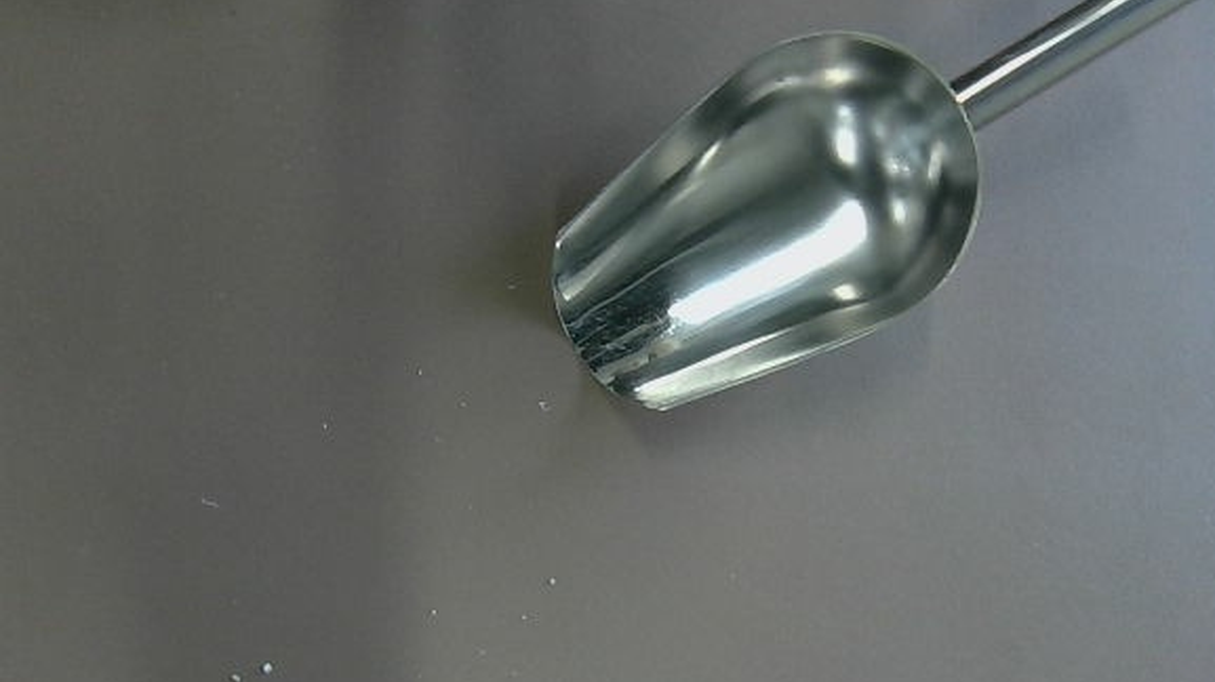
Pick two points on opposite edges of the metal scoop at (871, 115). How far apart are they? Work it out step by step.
True size ≈ 8.6 cm
Opposite edges: (823, 34), (957, 258)
Size in pixels = √((957 - 823)² + (258 - 34)²) = 261 px
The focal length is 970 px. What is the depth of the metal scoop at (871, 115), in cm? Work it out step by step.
Distance from the camera = focal length · true size / size in pixels = 970 · 8.6 / 261 = 32.0 cm
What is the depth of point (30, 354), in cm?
32.9
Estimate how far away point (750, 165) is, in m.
0.329
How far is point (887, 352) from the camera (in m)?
0.363
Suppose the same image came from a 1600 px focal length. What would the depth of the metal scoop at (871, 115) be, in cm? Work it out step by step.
Distance from the camera = focal length · true size / size in pixels = 1600 · 8.6 / 261 = 52.7 cm
